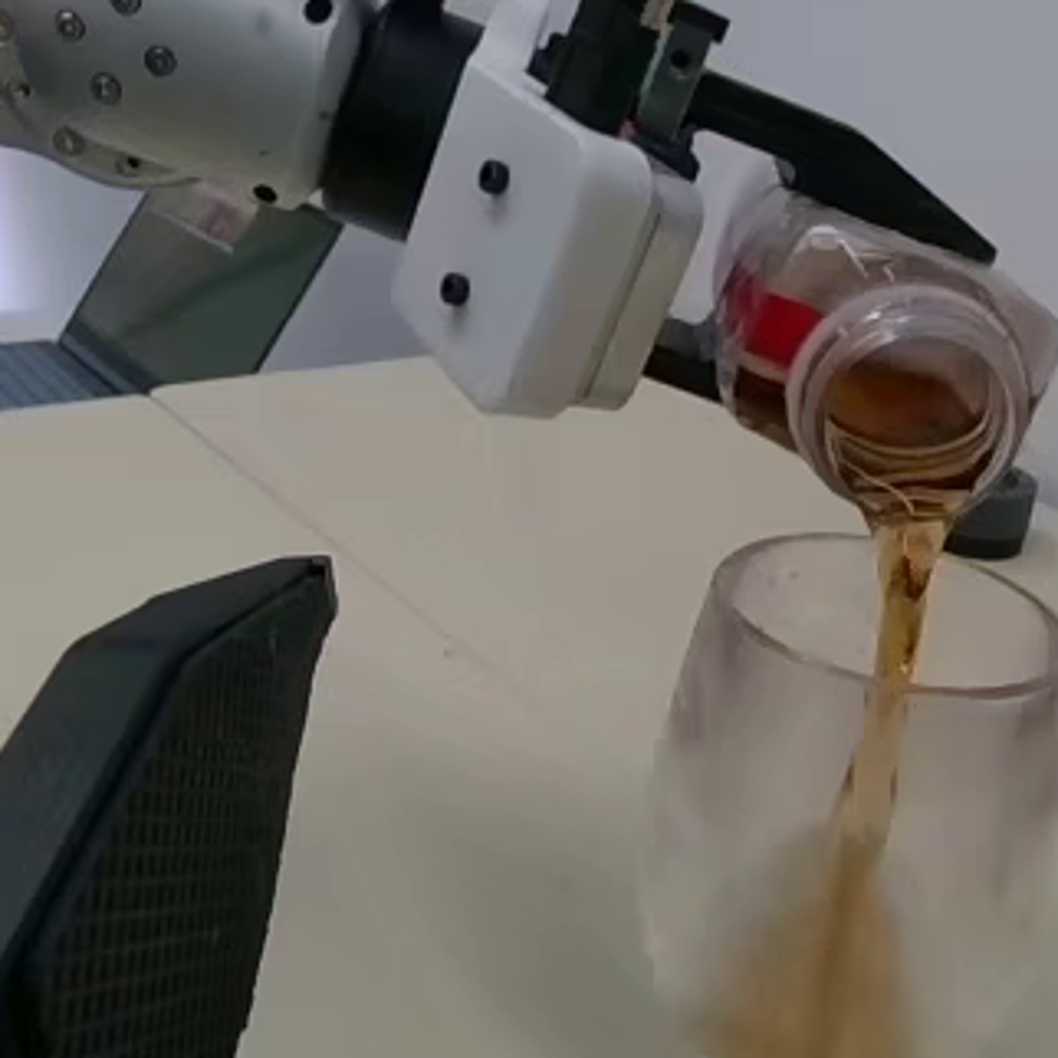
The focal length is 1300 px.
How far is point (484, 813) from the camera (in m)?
0.373
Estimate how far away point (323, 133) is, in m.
0.234
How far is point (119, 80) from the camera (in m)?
0.222
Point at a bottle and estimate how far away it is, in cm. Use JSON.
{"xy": [892, 359], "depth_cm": 19.7}
